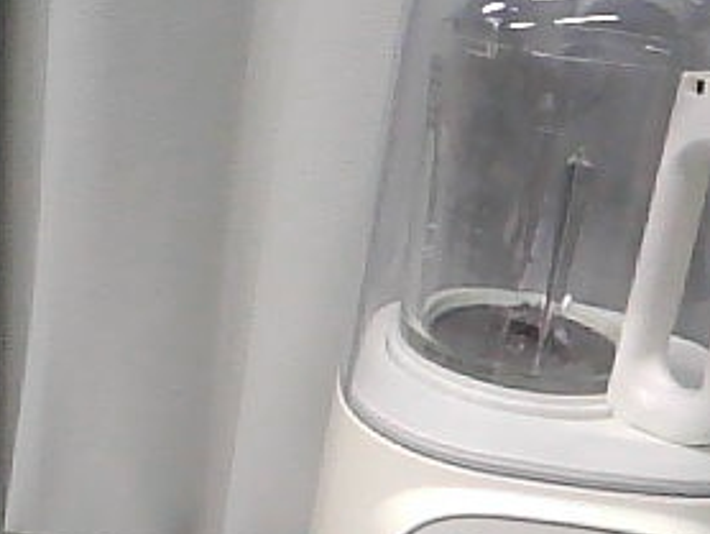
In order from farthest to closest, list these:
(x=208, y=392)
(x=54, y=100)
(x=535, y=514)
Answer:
(x=208, y=392) > (x=54, y=100) > (x=535, y=514)

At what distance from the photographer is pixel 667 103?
0.51 meters

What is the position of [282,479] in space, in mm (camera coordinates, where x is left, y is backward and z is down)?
(40, -697, 118)

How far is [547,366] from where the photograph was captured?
0.56 meters

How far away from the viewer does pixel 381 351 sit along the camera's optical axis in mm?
574

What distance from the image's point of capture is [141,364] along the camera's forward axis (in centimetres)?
68.9

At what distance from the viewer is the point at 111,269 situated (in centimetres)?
67.0

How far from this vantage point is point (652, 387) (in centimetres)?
53.6

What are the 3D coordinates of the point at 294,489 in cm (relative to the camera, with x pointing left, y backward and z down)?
(3.3, -69.7, 12.4)

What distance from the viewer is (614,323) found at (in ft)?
1.80

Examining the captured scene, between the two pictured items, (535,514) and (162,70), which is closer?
(535,514)

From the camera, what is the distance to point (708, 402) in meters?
0.52

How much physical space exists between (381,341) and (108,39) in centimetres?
20.5

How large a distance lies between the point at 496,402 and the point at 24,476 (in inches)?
12.17

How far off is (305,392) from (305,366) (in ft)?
0.05

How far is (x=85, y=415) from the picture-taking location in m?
0.70

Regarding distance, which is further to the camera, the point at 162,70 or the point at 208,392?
the point at 208,392

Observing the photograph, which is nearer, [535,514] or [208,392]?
[535,514]

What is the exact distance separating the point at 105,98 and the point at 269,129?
8.4 cm

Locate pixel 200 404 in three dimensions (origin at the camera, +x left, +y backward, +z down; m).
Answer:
(0.086, -0.703, 0.077)

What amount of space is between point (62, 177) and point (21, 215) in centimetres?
4.6

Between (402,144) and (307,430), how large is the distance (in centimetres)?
19.4

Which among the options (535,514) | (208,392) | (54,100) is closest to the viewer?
(535,514)
